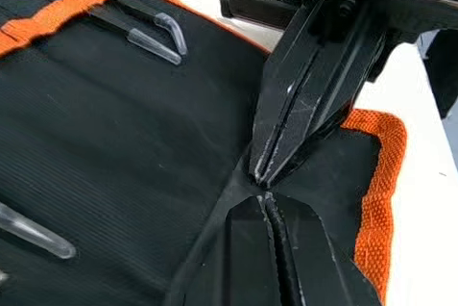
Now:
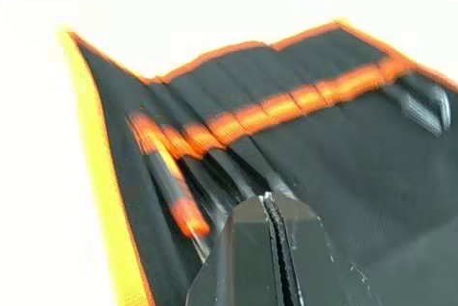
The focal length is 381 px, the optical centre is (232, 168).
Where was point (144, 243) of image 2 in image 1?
out of view
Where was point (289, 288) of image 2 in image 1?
on the gripper
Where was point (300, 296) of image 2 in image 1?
on the gripper
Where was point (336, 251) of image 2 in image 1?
on the gripper
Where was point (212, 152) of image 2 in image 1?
out of view
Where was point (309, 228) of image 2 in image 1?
on the gripper
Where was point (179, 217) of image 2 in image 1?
out of view
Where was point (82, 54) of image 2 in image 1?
out of view
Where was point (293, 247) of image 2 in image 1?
on the gripper
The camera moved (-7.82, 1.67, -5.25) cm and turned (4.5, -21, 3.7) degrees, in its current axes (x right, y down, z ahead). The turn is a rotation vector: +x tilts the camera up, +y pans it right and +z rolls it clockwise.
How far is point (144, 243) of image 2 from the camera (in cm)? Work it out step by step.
In image 1: out of view, so can't triangulate
Depth ≈ 11.1 cm
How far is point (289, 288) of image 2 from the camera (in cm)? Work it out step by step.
In image 1: it moves with the camera, so can't triangulate
Depth ≈ 6.2 cm
